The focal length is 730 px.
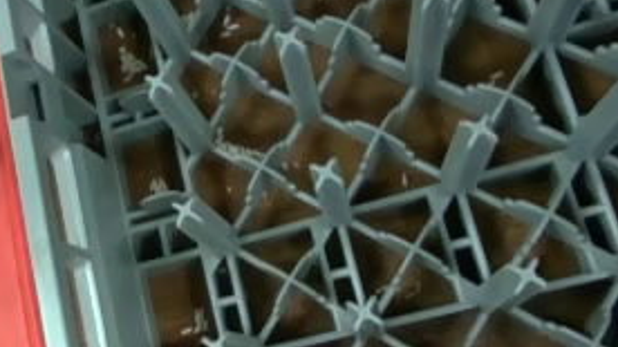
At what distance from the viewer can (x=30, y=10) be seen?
0.309 meters

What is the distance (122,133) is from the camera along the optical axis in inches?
14.00

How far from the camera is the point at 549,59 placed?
0.345m

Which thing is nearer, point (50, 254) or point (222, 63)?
point (50, 254)

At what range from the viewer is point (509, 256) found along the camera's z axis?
33.3cm

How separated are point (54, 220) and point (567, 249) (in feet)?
0.695

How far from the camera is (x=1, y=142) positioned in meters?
0.379

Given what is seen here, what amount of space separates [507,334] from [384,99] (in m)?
0.119

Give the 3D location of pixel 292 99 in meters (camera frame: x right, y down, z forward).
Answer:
(-0.009, -0.032, 0.326)

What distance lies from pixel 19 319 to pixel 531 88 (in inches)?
10.52

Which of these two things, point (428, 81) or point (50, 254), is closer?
point (50, 254)

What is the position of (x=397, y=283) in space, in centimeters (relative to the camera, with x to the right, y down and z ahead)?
(3.6, 4.8, 32.5)

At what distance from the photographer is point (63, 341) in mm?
249

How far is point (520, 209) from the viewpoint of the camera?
0.323 m

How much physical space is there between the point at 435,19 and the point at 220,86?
110 mm

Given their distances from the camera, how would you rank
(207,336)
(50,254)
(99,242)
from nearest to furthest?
1. (50,254)
2. (99,242)
3. (207,336)

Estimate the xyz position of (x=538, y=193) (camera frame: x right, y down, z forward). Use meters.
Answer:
(0.094, 0.010, 0.338)

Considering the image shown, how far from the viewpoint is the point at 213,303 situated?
1.085 ft

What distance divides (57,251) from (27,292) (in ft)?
0.324

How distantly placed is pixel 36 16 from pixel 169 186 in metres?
0.103

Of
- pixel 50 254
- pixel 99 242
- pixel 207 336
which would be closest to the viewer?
pixel 50 254

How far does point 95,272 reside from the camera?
11.37 inches
